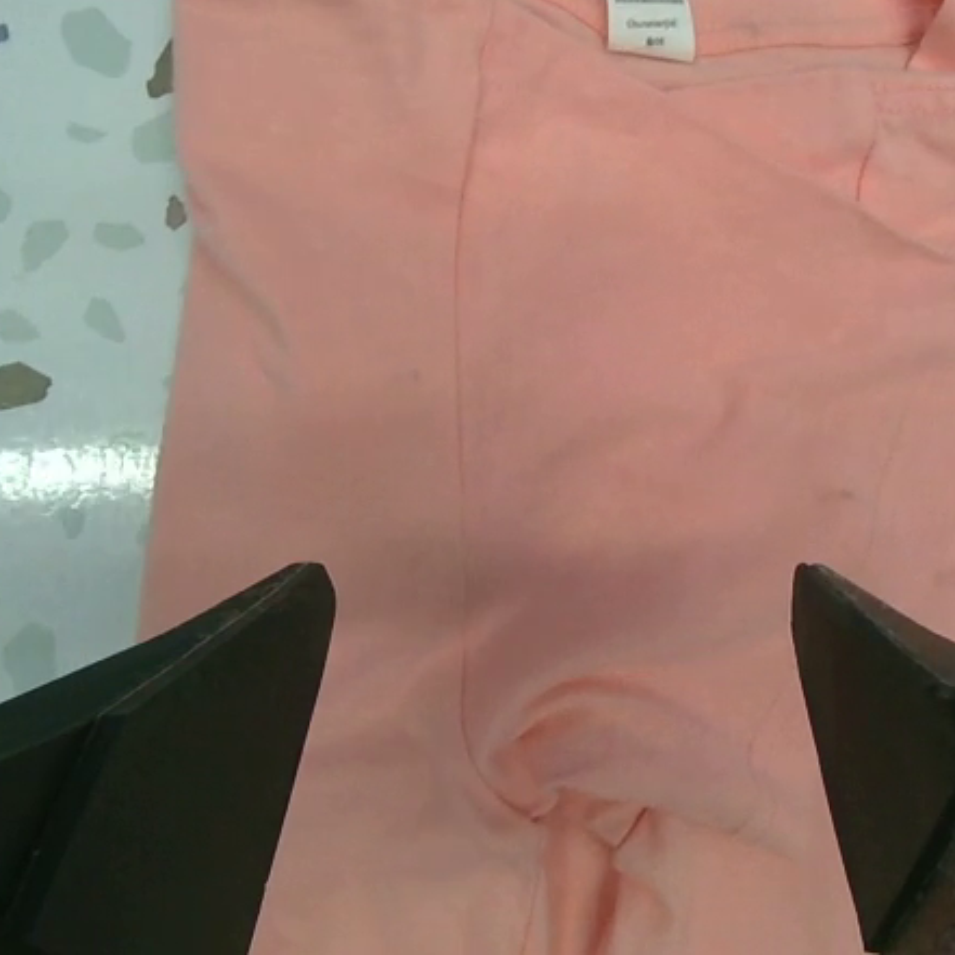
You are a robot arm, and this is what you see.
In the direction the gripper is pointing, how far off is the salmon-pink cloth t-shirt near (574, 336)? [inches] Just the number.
3.9
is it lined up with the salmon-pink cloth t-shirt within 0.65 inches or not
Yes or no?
no
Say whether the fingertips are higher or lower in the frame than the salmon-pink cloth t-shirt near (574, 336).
lower
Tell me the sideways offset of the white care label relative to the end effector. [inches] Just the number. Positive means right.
0.8
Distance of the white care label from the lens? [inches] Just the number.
9.6
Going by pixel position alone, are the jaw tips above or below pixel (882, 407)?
below
